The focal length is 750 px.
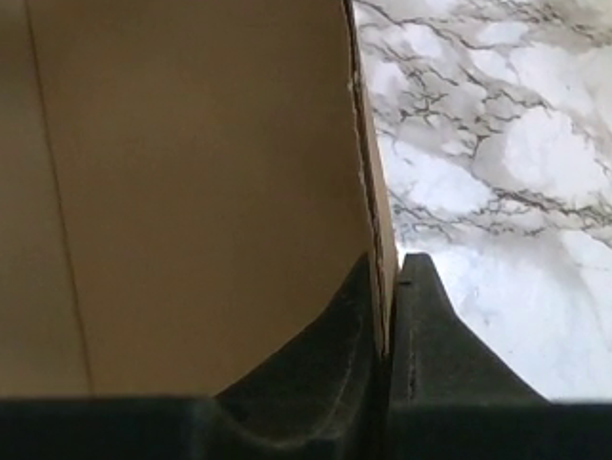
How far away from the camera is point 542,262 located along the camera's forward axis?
0.37m

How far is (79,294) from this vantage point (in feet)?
1.08

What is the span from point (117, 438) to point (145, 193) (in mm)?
285

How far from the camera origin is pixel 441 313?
10.9cm

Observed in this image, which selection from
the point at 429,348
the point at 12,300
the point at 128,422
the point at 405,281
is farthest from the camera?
the point at 12,300

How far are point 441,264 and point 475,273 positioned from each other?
20mm

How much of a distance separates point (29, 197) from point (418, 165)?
16.4 cm

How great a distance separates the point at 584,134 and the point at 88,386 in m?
0.26

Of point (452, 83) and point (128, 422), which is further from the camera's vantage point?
point (452, 83)

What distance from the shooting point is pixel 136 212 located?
0.32 m

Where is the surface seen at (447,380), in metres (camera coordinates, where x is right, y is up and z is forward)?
(0.016, -0.017, 0.086)

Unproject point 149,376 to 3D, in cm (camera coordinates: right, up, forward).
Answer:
(-6.2, -5.9, 32.3)

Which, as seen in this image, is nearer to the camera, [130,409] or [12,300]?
[130,409]

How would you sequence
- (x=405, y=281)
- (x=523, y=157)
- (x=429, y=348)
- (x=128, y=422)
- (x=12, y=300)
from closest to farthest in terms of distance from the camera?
1. (x=128, y=422)
2. (x=429, y=348)
3. (x=405, y=281)
4. (x=12, y=300)
5. (x=523, y=157)

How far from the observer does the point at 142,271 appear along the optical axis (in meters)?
0.32

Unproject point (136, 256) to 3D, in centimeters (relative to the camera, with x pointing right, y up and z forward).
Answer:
(-6.8, -1.0, 32.2)

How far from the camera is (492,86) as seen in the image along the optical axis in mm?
350

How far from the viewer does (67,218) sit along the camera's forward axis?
326 millimetres

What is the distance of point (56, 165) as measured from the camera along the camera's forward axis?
323 millimetres

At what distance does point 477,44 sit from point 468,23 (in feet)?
0.04

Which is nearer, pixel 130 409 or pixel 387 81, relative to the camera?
pixel 130 409

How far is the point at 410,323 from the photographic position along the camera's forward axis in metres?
0.11

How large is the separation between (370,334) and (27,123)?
25.0cm
